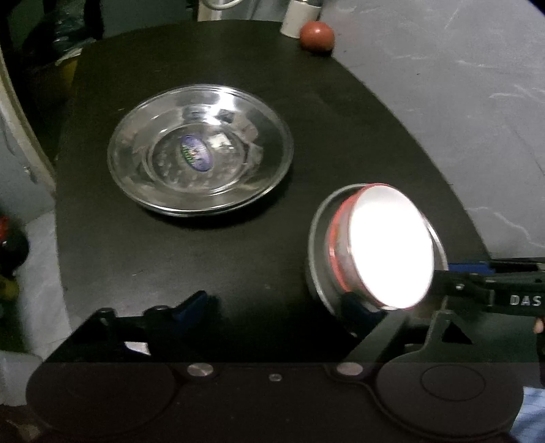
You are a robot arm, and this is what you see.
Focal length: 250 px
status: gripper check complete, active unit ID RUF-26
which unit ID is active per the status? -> The active unit ID is RUF-26.
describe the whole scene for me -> A dark table stands beside a plain grey wall, with a shiny metal dish on the left and a white bowl with a reddish outside tipped up in a metal dish on the right. A reddish round object and a pale cylindrical item are at the far end. Black gripper fingers reach in from the bottom, and another dark device pokes in from the right.
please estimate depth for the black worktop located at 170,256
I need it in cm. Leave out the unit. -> 18.2
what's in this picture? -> A dark table with a shiny steel dish, a tilted white bowl sitting in another metal dish, and a reddish round object at the far end, with black gripper parts in front.
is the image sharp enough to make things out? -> Yes, it's reasonably sharp, with some bright glare on the shiny surfaces.
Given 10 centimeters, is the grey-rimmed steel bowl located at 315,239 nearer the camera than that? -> no
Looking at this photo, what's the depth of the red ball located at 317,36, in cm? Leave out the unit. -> 37.0
